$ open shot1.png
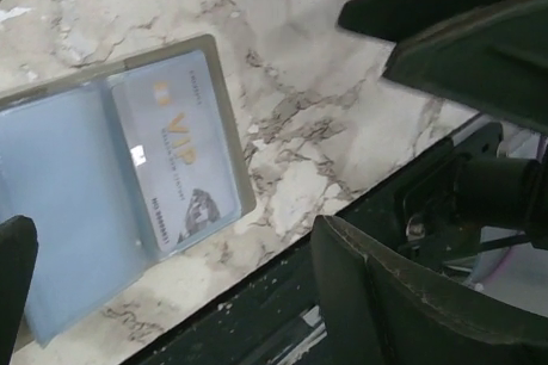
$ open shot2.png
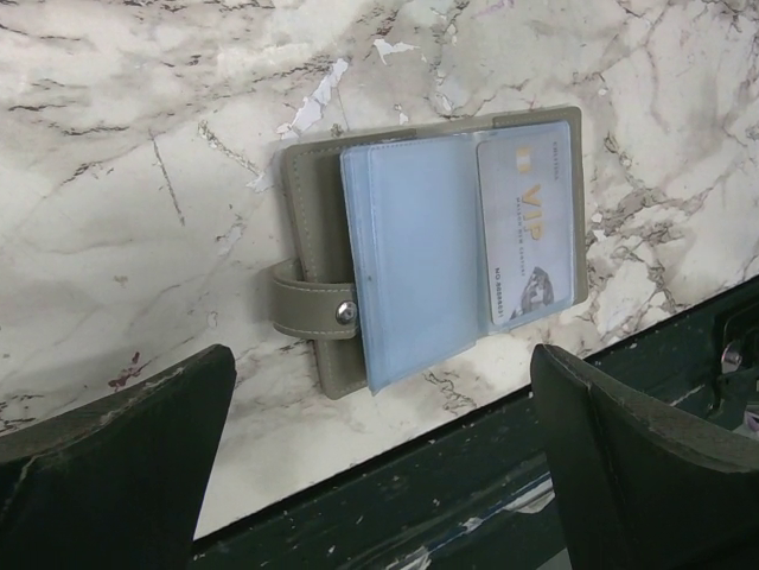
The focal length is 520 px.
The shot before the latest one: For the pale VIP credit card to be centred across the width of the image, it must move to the right.
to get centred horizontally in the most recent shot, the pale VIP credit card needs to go left.
